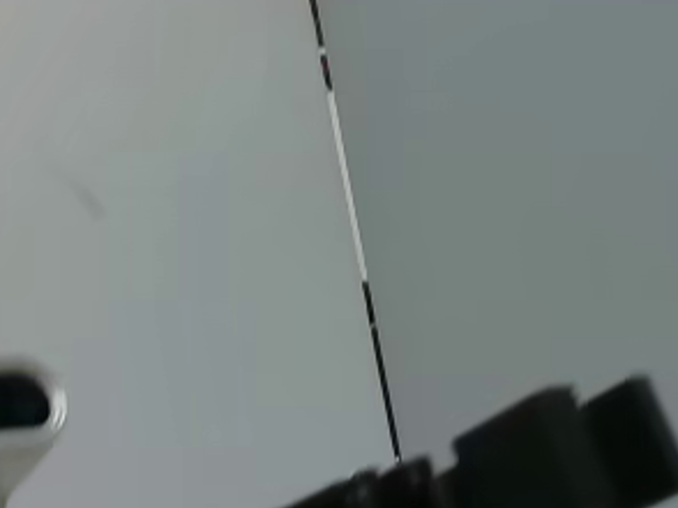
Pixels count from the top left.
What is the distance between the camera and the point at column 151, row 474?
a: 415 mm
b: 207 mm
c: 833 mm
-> c
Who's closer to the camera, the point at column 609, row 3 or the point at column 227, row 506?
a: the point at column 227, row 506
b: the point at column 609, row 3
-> b
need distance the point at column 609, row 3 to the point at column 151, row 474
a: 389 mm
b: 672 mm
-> a
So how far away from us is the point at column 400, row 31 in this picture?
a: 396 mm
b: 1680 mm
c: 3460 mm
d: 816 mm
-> d
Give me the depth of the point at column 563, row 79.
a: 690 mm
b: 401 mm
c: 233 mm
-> a
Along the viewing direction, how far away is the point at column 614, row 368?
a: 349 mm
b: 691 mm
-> b
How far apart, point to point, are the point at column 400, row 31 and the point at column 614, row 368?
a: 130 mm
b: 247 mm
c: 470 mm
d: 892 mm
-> b
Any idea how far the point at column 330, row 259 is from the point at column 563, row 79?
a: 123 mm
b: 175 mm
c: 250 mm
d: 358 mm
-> c
